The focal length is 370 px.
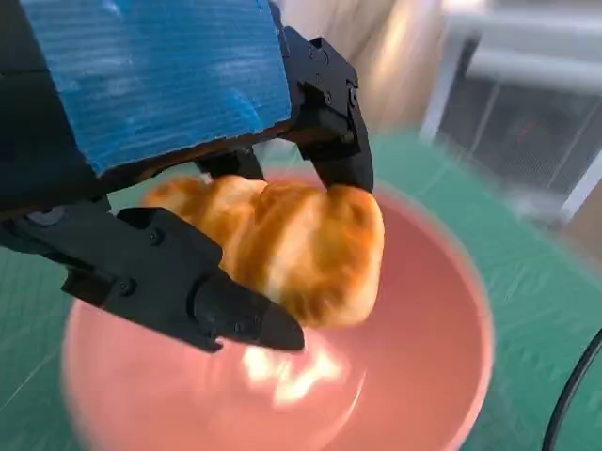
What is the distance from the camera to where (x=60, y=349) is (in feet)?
0.810

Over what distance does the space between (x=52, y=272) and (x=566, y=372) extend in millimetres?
391

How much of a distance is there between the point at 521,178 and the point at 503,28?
0.446 metres

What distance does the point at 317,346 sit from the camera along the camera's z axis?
0.242 meters

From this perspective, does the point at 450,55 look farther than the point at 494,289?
Yes

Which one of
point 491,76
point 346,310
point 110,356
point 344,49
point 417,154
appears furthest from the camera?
point 344,49

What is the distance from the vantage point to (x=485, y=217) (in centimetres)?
36.9

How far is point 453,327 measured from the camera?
0.589ft

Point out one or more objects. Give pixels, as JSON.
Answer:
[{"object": "roll", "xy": [301, 249]}, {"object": "bowl", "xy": [423, 376]}]

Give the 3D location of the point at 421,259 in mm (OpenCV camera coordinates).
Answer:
(67, 18, 203)

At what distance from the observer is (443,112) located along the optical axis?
40.25 inches

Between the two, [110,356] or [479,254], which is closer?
[110,356]

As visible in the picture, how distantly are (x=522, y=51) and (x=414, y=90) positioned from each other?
0.931 m

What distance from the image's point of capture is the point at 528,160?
1.027 meters

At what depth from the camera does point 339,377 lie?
22.9 cm

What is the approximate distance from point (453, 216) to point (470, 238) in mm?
31

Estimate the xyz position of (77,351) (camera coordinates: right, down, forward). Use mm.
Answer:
(-95, 53, 156)

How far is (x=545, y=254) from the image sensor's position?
0.335 metres
